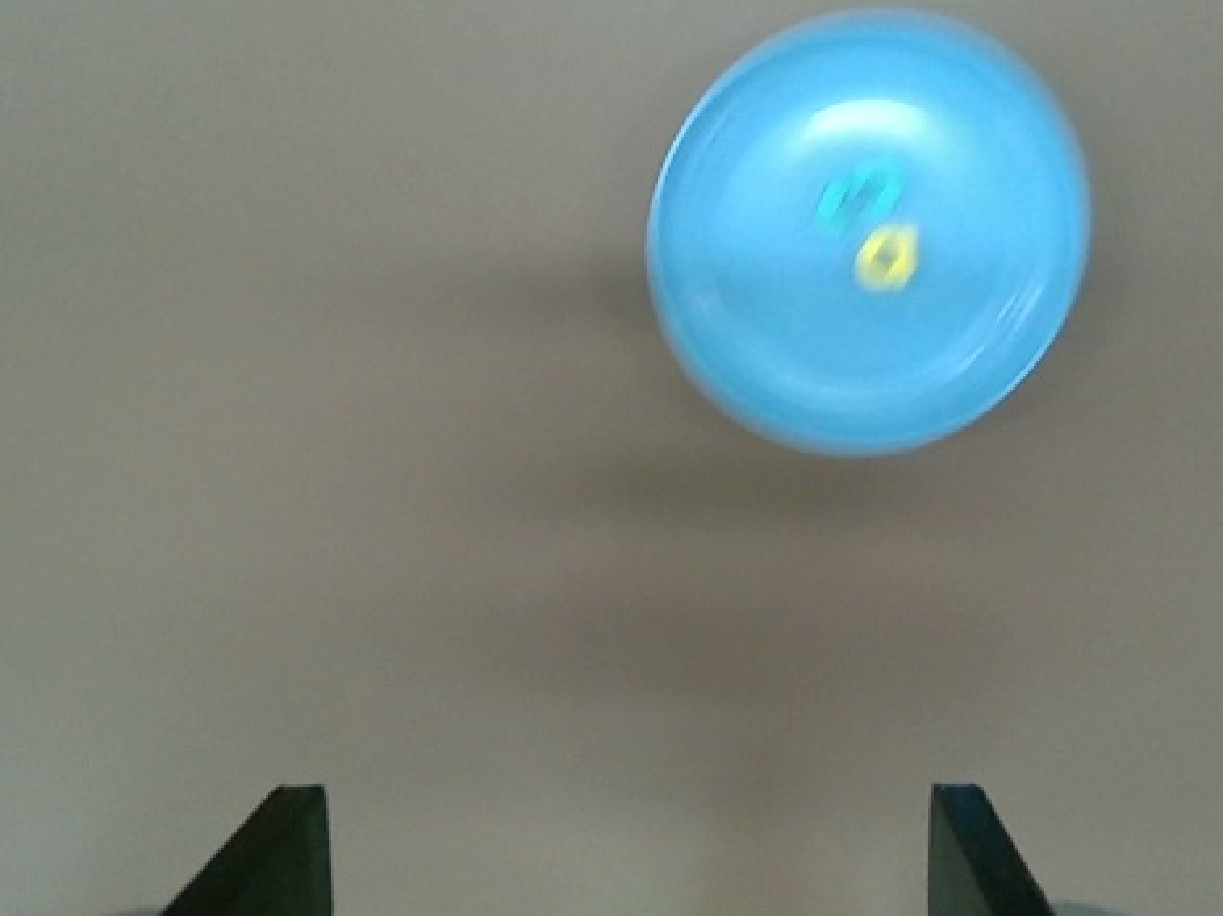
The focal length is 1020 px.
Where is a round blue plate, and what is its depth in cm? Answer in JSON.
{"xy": [866, 225], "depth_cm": 48.0}
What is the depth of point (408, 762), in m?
0.611
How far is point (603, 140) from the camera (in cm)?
48.3
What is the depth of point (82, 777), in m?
0.635
